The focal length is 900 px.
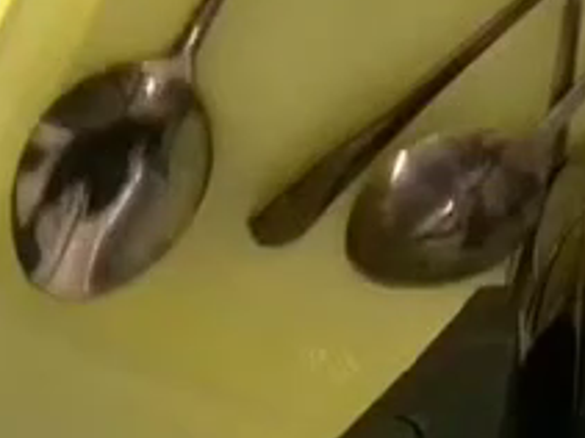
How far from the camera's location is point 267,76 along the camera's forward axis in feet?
0.70

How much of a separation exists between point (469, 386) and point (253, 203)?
154 millimetres

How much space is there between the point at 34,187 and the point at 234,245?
0.176 feet

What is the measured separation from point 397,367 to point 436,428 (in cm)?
17.9

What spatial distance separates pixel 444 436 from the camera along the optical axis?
0.223 feet

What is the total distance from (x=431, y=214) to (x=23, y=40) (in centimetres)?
10.6

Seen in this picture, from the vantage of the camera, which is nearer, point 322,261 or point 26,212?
point 26,212

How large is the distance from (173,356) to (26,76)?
0.10m

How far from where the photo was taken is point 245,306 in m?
0.24

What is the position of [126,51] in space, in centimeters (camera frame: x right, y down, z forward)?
(-3.5, -3.7, 20.3)

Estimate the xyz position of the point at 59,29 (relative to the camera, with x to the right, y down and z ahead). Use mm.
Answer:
(-42, -35, 175)

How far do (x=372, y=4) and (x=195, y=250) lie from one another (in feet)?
0.25

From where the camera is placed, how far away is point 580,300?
0.321ft

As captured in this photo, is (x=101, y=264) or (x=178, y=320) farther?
(x=178, y=320)

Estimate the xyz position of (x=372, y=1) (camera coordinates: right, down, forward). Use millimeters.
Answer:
(19, -51, 208)

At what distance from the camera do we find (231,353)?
9.52 inches

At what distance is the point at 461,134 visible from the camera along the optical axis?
0.22m

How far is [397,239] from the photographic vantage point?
0.741 feet

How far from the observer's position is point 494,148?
0.22m

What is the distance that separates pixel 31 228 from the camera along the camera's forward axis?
20.0cm
